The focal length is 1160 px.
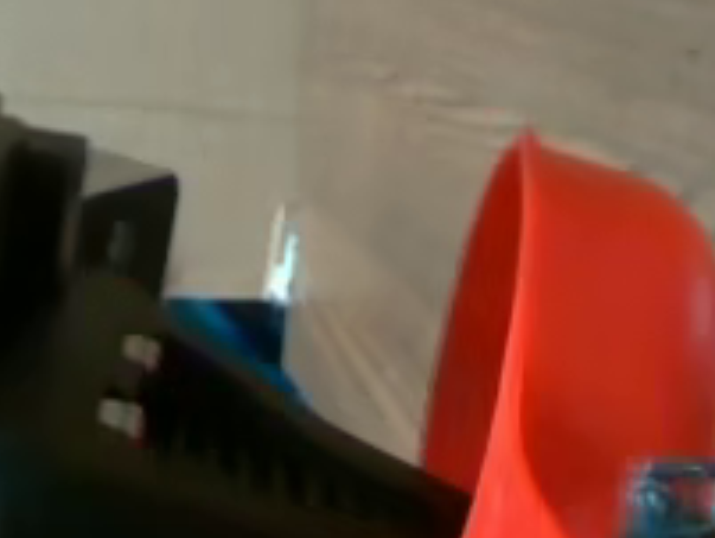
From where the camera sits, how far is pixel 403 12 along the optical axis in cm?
69.0

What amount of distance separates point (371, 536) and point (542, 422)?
0.110 feet

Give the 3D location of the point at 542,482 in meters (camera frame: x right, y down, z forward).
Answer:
(0.019, 0.021, 0.123)

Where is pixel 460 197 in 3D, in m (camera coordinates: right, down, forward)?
(0.054, -0.039, 0.618)

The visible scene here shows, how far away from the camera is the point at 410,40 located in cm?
68.3

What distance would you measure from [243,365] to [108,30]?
0.700m

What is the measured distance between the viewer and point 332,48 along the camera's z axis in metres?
0.815

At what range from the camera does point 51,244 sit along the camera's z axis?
163mm

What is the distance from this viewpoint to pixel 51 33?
0.815m

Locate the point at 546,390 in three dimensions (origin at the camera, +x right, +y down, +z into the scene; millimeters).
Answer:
(20, 12, 127)

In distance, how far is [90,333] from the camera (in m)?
0.156

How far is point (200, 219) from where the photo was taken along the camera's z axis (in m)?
0.881

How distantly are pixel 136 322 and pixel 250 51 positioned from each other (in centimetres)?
72.0

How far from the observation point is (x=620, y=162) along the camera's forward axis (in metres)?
0.472

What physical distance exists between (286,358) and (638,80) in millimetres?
518

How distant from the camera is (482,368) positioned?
0.177 m
